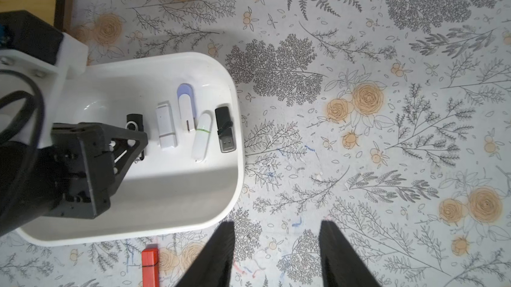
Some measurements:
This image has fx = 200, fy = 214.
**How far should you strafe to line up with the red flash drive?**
left 15.7 cm

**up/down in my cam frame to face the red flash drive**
down

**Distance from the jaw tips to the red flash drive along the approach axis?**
8.0 cm

